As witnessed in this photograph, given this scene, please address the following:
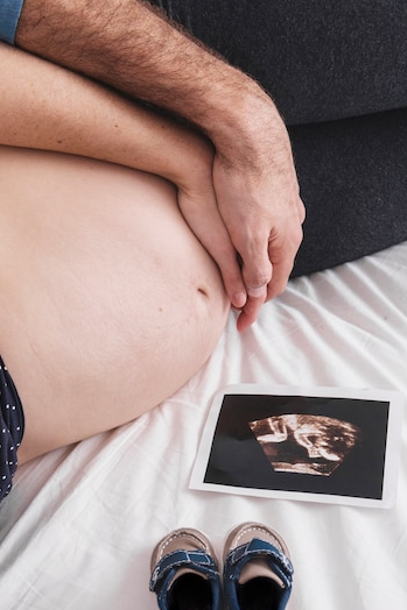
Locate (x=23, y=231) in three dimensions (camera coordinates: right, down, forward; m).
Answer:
(-0.21, -0.09, 0.93)

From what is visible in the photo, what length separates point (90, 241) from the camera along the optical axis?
3.16ft

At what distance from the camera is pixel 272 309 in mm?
1245

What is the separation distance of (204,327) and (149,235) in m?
0.15

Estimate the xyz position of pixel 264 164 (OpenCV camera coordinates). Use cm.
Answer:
(8, -19, 106)

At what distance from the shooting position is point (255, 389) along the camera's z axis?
1.07m

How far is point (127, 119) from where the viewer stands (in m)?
1.02

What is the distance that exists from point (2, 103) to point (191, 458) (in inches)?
19.3

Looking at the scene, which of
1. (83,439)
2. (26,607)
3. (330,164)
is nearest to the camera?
(26,607)

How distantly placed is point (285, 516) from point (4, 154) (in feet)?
1.84

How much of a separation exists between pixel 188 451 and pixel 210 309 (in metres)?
0.19

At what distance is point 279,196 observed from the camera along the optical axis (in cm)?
108

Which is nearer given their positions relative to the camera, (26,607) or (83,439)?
(26,607)

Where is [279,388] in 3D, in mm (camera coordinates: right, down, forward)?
(102, 113, 1058)

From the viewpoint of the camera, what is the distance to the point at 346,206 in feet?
4.32

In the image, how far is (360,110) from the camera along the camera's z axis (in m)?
1.25

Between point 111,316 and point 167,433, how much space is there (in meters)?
0.19

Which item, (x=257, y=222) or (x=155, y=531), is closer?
(x=155, y=531)

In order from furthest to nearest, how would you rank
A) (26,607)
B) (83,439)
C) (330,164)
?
(330,164), (83,439), (26,607)

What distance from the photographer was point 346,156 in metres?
1.30

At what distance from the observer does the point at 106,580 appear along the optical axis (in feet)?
2.77

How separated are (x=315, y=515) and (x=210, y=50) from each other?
0.66m
